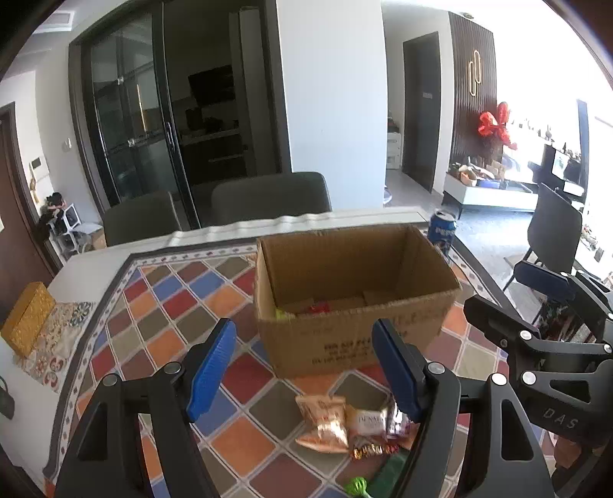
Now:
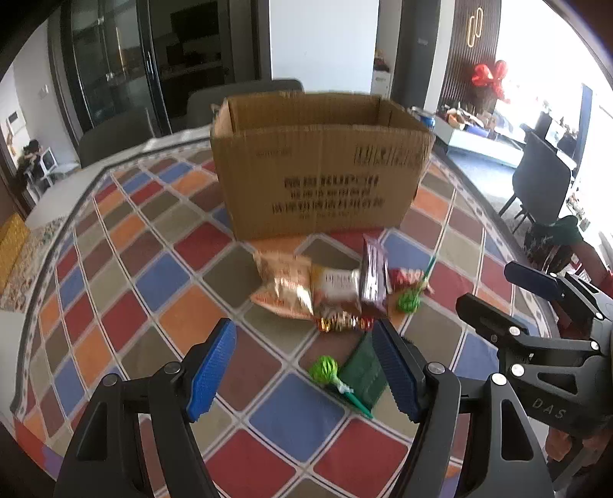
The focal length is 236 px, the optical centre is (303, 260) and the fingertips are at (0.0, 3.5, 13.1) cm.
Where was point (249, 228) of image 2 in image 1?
[290, 372]
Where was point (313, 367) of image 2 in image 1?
[347, 486]
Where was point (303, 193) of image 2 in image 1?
[340, 351]
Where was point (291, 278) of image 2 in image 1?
[330, 422]
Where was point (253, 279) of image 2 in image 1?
[295, 415]
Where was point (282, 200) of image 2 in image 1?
[322, 356]
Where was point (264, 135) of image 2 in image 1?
[307, 320]
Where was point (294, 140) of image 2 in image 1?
[336, 321]
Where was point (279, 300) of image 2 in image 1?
[320, 440]
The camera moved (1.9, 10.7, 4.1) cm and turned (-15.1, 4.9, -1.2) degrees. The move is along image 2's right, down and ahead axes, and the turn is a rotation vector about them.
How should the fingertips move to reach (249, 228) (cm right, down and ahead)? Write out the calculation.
Match in image 1: (290, 372)
Lens distortion: too large to triangulate
Estimated depth ≈ 27.6 cm
Right of the camera ≈ -6.5 cm
Down from the camera ≈ -3.9 cm
From the fingertips = (right, down, depth) - fingertips = (-6.5, -3.9, 27.6) - (0.0, 3.5, 13.1) = (-6.5, -7.4, 14.5) cm
Between the fingers? no
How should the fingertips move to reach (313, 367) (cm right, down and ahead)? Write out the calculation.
Match in image 1: (347, 486)
Lens distortion: too large to triangulate
Estimated depth ≈ 19.1 cm
Right of the camera ≈ 0.9 cm
Down from the camera ≈ 9.3 cm
From the fingertips = (right, down, depth) - fingertips = (0.9, 9.3, 19.1) - (0.0, 3.5, 13.1) = (0.9, 5.8, 6.0) cm
Between the fingers? no
